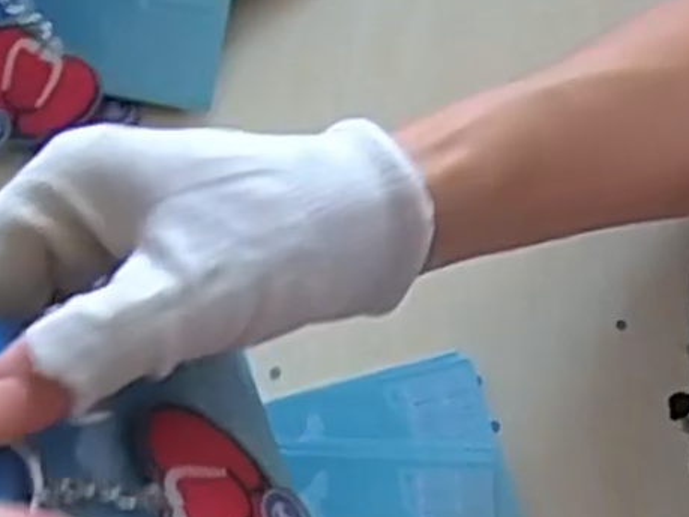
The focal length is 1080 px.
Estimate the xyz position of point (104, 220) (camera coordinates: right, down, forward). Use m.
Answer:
(-0.056, -0.009, 0.249)

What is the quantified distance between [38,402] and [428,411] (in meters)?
0.186

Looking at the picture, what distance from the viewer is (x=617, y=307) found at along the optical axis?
0.404 metres

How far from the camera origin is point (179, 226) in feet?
0.798

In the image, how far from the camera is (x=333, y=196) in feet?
0.844

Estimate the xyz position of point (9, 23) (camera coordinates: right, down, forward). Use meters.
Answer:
(-0.135, -0.094, 0.430)

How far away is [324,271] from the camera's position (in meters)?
0.255

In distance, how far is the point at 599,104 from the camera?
0.314 meters

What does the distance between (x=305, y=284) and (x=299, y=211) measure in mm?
17

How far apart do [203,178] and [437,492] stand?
0.529 ft

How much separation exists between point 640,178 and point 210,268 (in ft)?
0.490

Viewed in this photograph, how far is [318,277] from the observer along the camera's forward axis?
0.255 metres

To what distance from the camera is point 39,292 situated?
9.79 inches

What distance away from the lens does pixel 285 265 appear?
0.248 meters

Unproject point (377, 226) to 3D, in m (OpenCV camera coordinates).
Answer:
(0.008, -0.008, 0.262)

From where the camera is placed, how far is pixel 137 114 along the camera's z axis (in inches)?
17.27
